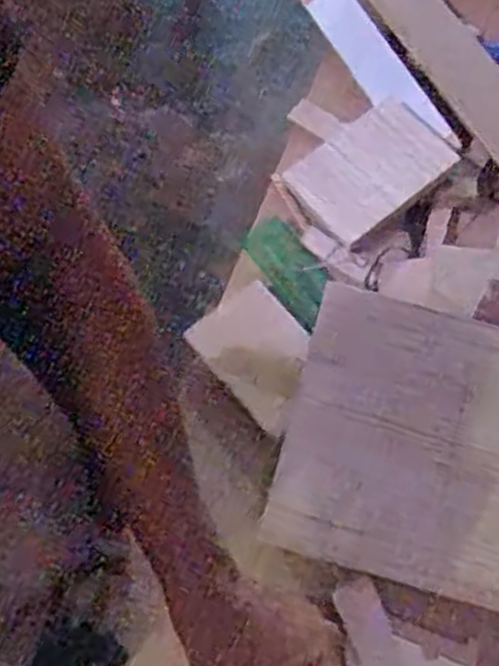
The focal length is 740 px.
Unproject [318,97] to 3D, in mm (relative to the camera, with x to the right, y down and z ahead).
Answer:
(71, -244, 737)

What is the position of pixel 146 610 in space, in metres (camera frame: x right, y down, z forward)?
(-0.072, 0.195, 0.565)

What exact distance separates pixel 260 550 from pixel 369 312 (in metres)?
0.196

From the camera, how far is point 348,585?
22.17 inches

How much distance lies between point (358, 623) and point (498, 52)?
0.583 meters

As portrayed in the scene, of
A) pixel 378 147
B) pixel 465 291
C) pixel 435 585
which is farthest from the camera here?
pixel 378 147

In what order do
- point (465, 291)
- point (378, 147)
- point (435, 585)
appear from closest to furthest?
point (435, 585), point (465, 291), point (378, 147)

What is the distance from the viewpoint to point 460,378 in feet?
1.903

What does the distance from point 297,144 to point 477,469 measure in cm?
34.8

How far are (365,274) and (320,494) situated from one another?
7.66 inches

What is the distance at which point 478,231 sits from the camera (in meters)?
0.664

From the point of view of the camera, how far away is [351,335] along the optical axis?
0.592m

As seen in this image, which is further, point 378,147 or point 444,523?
point 378,147

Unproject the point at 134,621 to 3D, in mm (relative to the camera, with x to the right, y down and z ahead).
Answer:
(-80, 201, 563)

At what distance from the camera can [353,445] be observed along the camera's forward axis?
0.588m

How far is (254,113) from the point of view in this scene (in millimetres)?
745

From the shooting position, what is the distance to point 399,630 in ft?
1.819

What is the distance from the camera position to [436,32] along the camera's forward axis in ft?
2.597

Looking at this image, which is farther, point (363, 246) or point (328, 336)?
point (363, 246)

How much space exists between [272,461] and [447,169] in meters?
0.307

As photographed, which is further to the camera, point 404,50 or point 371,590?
point 404,50

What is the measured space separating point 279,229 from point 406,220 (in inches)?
4.67

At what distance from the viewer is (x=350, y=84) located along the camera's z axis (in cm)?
73.8
